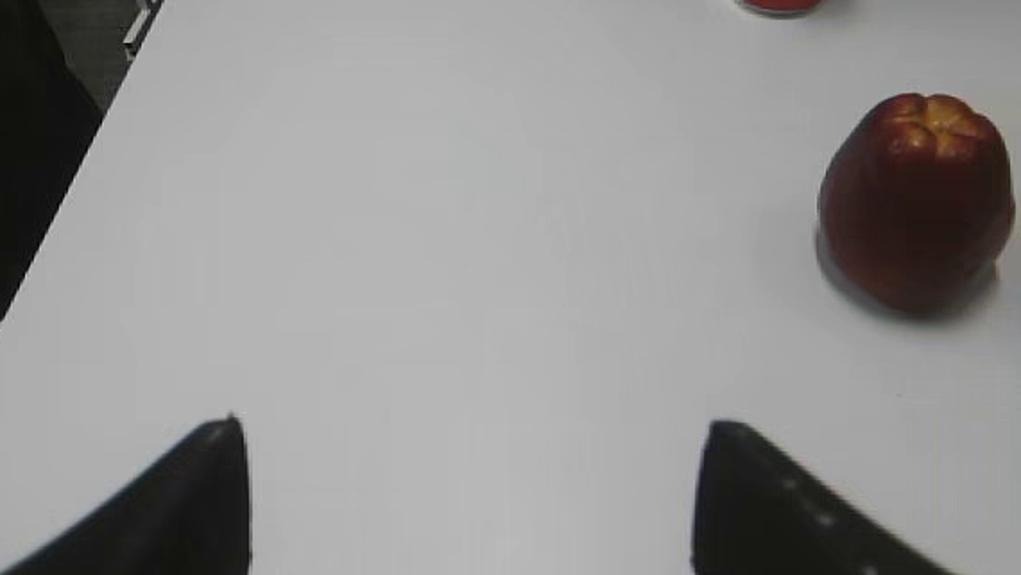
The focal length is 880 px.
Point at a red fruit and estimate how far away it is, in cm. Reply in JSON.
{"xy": [918, 205], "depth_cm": 32.5}
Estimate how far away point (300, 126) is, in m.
0.473
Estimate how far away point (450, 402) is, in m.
0.362
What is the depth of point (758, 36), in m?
0.479
